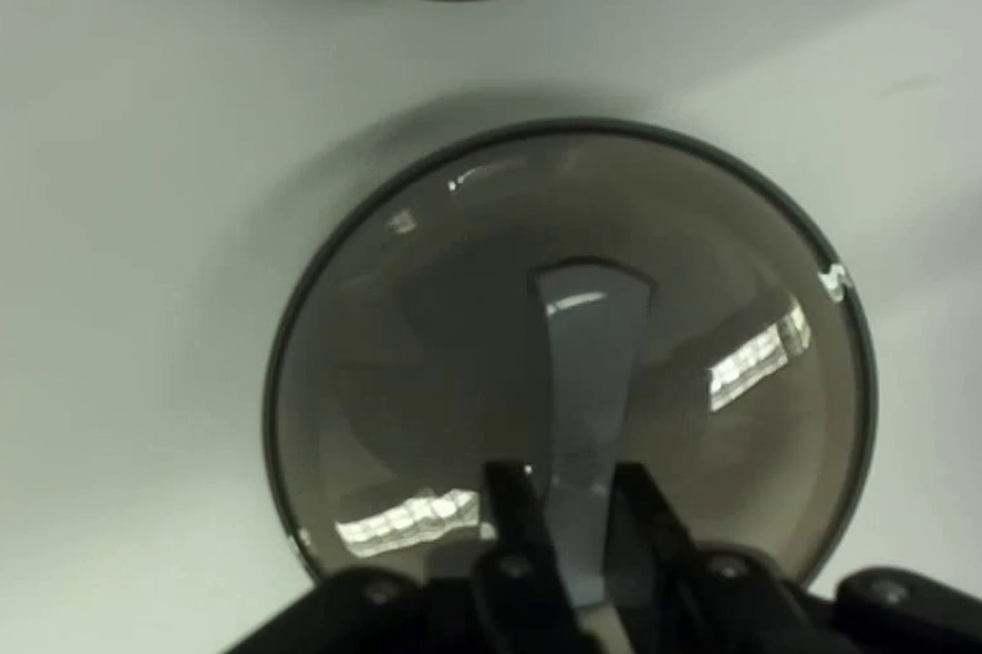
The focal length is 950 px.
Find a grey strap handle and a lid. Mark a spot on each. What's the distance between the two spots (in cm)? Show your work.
Grey strap handle: at (592, 336), depth ≈ 16.5 cm
Lid: at (432, 362), depth ≈ 17.9 cm
Offset across the image ≈ 2.7 cm
Depth offset = 17.9 - 16.5 = 1.4 cm
Total distance = sqrt(offset across the image^2 + depth offset^2) = sqrt(2.7^2 + 1.4^2) = 3.0 cm
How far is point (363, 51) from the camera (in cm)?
17.7
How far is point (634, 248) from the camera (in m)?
0.17
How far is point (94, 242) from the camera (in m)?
0.19
